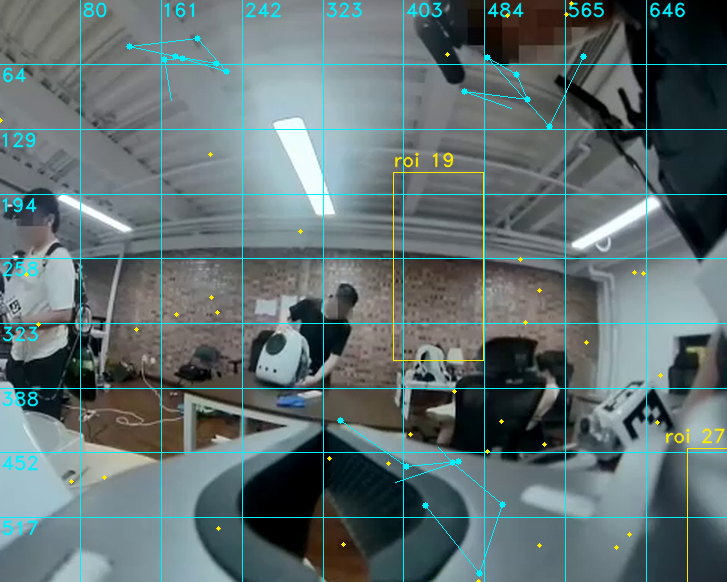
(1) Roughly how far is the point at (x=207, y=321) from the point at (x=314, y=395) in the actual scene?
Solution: 2.57 m
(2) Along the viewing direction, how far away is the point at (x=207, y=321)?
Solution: 2.82 m
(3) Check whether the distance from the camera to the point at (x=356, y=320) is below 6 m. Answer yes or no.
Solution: yes
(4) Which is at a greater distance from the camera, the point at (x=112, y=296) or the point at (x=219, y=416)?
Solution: the point at (x=112, y=296)
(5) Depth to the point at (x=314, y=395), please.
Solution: 1.22 m
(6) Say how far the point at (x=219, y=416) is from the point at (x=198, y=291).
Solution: 1.94 m
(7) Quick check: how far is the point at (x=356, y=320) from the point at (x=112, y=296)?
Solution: 4.55 m
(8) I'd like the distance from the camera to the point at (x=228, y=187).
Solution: 2.60 m
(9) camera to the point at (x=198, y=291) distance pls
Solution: 2.91 m
